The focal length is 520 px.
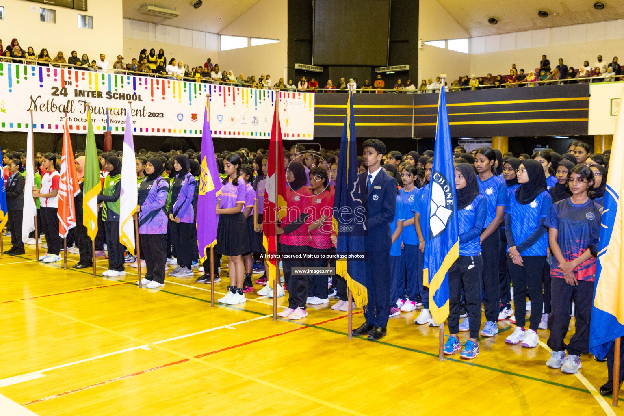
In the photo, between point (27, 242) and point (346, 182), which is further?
point (27, 242)

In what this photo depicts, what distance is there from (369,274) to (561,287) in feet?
5.53

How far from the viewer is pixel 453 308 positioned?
459 centimetres

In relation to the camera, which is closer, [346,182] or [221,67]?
[346,182]

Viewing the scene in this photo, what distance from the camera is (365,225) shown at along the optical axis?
4.91 m

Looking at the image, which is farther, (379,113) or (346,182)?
(379,113)

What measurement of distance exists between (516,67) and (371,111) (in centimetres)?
996

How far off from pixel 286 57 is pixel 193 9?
464 centimetres

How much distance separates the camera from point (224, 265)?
29.1 feet

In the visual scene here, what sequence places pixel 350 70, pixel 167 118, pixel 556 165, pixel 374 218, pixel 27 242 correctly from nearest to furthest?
pixel 374 218
pixel 556 165
pixel 27 242
pixel 167 118
pixel 350 70

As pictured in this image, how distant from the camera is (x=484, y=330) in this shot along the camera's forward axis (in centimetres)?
515

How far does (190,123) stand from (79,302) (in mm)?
10213

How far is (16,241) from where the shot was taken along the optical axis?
971 centimetres

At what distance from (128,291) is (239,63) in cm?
2002

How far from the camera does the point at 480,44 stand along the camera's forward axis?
2645 centimetres

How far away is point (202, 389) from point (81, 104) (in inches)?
459

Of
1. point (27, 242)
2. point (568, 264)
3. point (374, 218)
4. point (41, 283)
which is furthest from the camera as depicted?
point (27, 242)

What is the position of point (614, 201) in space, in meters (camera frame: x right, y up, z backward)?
(2.12, 0.04, -3.68)

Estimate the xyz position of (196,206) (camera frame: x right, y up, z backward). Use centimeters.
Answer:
(-178, 2, -803)

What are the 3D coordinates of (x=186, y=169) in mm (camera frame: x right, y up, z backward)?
(-1808, 558, -7543)

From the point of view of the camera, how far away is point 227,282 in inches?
295

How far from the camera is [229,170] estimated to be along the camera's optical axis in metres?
6.31

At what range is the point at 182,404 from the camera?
3654 mm
